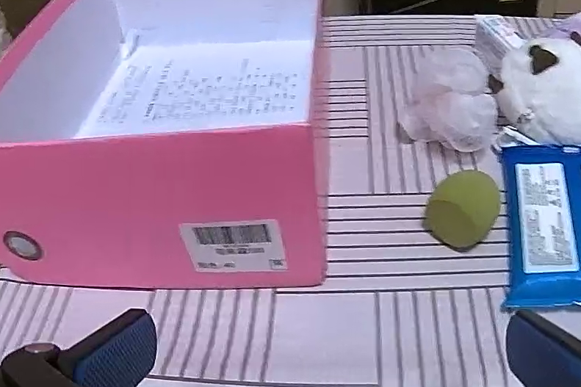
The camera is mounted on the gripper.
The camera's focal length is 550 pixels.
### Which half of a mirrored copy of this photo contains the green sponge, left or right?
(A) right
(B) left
B

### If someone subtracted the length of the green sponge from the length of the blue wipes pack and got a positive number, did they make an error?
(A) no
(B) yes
A

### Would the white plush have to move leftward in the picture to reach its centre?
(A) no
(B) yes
B

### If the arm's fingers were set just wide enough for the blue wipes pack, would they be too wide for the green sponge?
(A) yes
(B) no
A

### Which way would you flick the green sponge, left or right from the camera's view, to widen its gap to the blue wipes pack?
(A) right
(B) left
B

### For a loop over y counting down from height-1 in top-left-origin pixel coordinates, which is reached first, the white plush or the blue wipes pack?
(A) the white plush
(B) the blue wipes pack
B

